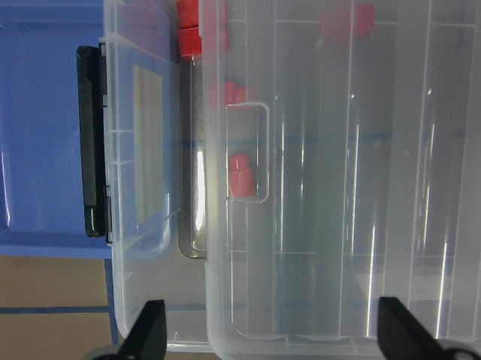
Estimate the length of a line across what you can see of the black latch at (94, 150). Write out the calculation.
Physical size: about 17.4 cm
Endpoints: (90, 47), (98, 236)
Apparent size = sqrt((98 - 90)^2 + (236 - 47)^2) = 189 px
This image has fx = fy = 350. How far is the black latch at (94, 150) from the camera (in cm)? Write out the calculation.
Depth = focal length * physical size / apparent size = 350 * 17.4 / 189 = 32.2 cm
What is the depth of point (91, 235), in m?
0.334
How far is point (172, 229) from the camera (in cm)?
45.9
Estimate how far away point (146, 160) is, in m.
0.353
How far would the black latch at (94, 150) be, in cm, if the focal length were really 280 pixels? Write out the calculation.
Depth = focal length * physical size / apparent size = 280 * 17.4 / 189 = 25.8 cm
